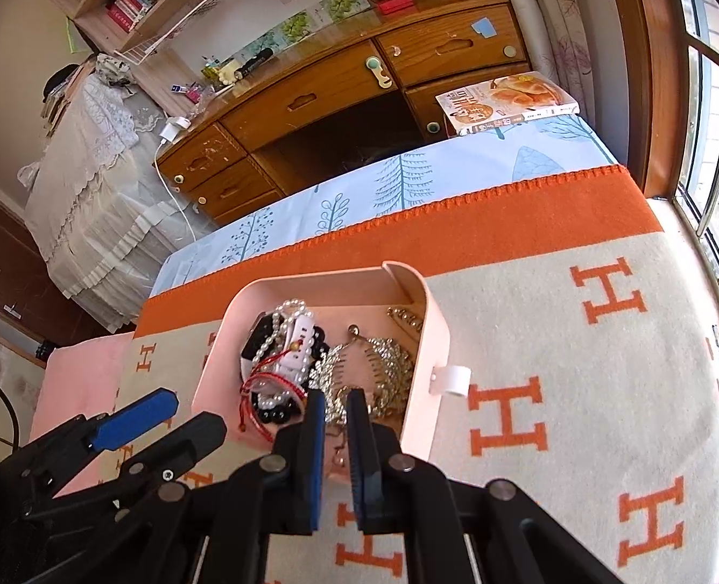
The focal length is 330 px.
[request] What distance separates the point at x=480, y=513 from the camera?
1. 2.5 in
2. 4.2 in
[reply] 1
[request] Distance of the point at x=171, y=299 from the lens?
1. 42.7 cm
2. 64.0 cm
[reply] 1
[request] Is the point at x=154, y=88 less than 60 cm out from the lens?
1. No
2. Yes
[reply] 1
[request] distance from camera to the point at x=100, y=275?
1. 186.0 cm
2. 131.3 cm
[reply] 2
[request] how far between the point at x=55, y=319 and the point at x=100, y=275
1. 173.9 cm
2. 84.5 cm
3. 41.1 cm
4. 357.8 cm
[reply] 1
